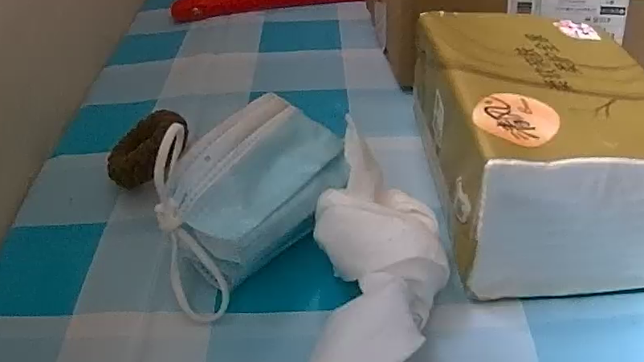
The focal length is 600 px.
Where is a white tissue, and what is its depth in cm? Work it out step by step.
Pixel: (380, 237)
Edges: (328, 255), (447, 260)
Apparent span = sqrt((447 - 328)**2 + (260 - 255)**2) = 119 px
Physical span ~ 4.0 cm
Depth = focal length * physical span / apparent span = 600 * 4.0 / 119 = 20.2 cm
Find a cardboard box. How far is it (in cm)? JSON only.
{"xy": [576, 179], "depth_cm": 17.5}
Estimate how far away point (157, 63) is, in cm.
38.5
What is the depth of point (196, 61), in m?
0.381
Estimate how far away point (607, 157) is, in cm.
17.1
